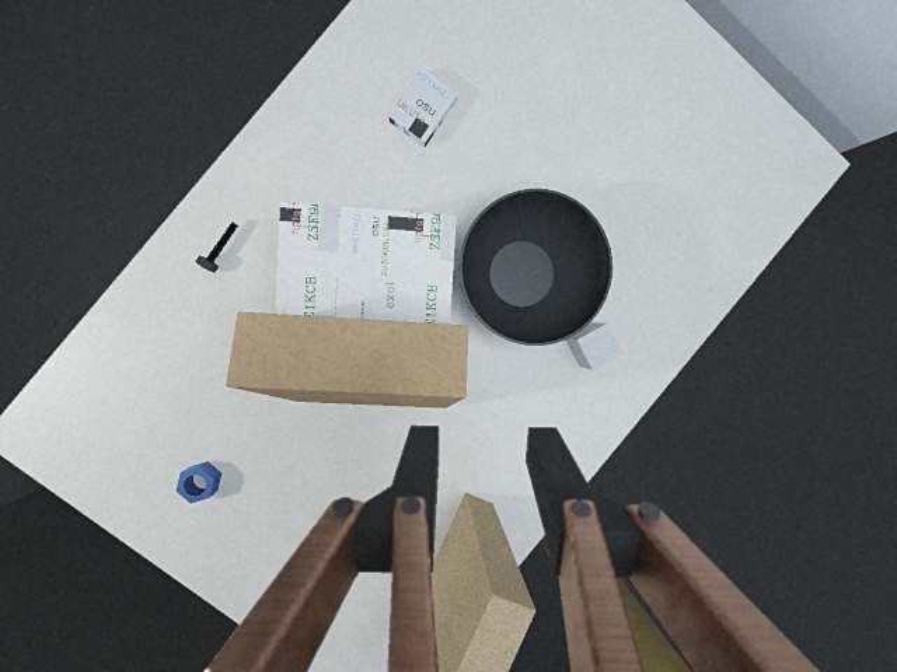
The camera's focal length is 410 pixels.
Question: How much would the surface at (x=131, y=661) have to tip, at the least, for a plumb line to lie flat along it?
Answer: 0°

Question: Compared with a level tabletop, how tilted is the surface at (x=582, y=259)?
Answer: 53°

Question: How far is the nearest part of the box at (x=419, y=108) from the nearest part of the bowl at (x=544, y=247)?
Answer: 97 millimetres

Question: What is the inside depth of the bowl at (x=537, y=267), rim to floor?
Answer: 54 millimetres

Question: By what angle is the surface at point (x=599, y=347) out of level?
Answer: 0°

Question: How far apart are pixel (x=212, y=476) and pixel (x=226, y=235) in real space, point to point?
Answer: 234 millimetres

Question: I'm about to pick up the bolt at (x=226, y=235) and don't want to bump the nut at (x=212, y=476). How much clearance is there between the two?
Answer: 188 millimetres

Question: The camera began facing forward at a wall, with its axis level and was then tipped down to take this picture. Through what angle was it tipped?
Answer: 85°

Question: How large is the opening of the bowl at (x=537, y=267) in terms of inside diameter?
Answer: 135 millimetres

